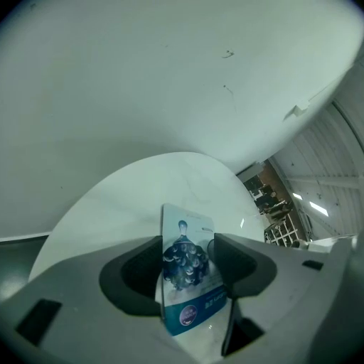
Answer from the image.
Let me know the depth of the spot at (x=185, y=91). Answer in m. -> 0.155 m
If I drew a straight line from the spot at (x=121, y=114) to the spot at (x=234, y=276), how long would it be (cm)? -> 23.7 cm
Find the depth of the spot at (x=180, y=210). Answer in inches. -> 5.9 in
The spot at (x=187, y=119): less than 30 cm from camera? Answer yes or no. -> Yes
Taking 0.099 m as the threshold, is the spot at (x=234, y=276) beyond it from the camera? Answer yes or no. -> No
